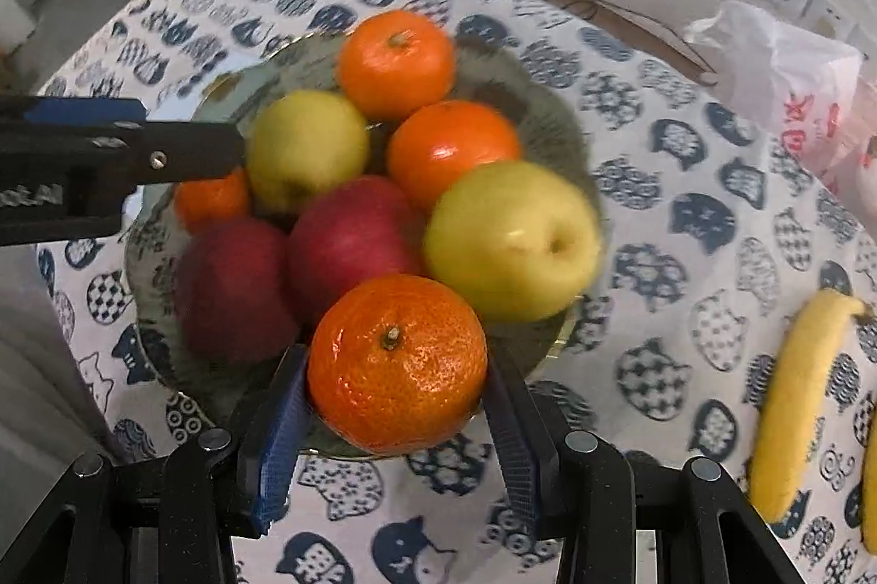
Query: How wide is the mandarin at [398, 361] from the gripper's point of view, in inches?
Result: Probably around 1.7 inches.
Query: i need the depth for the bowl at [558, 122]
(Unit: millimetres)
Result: Somewhere near 202 millimetres.
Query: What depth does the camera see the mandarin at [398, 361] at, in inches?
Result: The camera is 3.7 inches from the mandarin at [398, 361].
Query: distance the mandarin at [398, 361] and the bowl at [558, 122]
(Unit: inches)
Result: 6.3 inches
